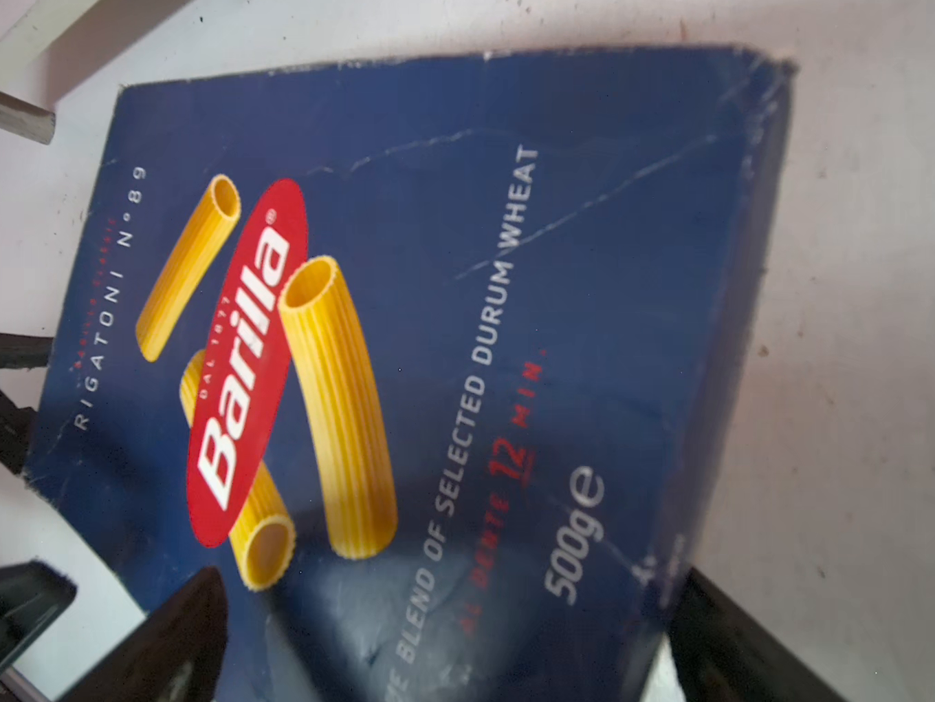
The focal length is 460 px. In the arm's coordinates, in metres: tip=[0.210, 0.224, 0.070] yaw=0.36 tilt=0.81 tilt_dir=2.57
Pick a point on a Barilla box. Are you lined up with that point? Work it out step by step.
Barilla box: pixel (402, 338)
Spot straight below the gripper: (432, 590)
Error right in the image ≈ 0.001 m
Error up in the image ≈ 0.047 m
Image right, in the arm's axes = (cos(yaw), sin(yaw)) = (cos(0.36), sin(0.36)) = (0.936, 0.352)
Image up, in the arm's axes = (-sin(yaw), cos(yaw)) = (-0.352, 0.936)
Move = error right × image right + error up × image up = 0.001 × (0.936, 0.352) + 0.047 × (-0.352, 0.936) = (-0.016, 0.044) m
New position = tip + move = (0.210, 0.224) + (-0.016, 0.044) = (0.194, 0.268) m
Distance to move = √((-0.016)² + 0.044²) = 0.047 m
Lined up (within 0.02 m)? 0.047 ≥ 0.02, so no
